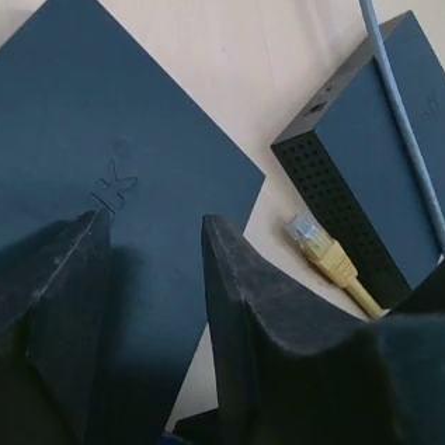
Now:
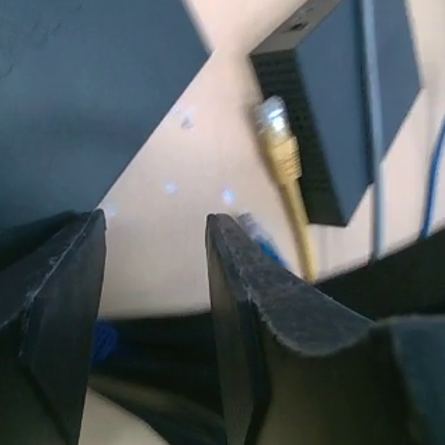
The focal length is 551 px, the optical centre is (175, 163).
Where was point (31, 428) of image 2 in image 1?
on the gripper
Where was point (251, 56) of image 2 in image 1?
[273, 147]
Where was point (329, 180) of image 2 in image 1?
[387, 258]
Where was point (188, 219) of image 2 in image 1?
hidden
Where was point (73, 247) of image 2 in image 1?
on the gripper
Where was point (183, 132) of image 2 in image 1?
hidden
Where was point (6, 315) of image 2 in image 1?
on the gripper
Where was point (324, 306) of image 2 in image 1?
on the gripper
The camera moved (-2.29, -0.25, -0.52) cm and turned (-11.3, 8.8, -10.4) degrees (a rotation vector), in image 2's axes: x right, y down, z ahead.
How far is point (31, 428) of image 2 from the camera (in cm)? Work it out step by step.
Match in image 1: it moves with the camera, so can't triangulate
Depth by eye: about 8.1 cm
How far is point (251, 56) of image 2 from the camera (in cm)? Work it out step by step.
Match in image 1: (273, 147)
Lens distortion: small
Corrected for the turn = (273, 147) rotated by (11.3, -8.8, 10.4) degrees = (200, 48)
Disparity in x = 200 - 251 = -51 px
Pixels from centre = 200 - 175 = 25 px
Depth = (focal length * move right - pixels from centre * move ahead) / disparity = (551 * (-2.29) - 25 * (-0.52)) / (-51) = (-1261.79 - (-13)) / (-51) = -1248.79 / (-51) = 24.5 cm
